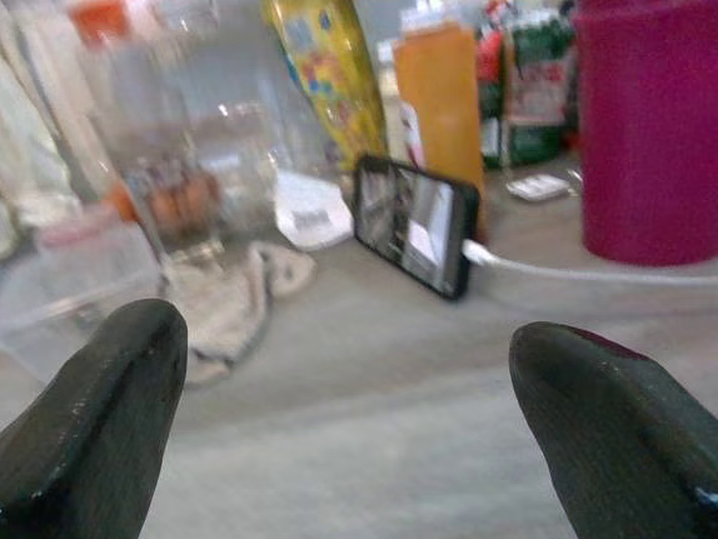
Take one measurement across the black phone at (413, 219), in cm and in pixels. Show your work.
Real size ≈ 7.4 cm
Edges: (399, 267), (429, 172)
Size in pixels = √((429 − 399)² + (267 − 172)²) = 100 px
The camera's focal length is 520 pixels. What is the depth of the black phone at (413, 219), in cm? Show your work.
Distance from the camera = focal length × real size ÷ size in pixels = 520 × 7.4 ÷ 100 = 38.5 cm
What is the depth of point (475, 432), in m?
0.233
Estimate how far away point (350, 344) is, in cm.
31.4
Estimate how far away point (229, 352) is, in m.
0.313
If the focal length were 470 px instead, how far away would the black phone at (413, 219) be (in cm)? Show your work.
Distance from the camera = focal length × real size ÷ size in pixels = 470 × 7.4 ÷ 100 = 34.8 cm
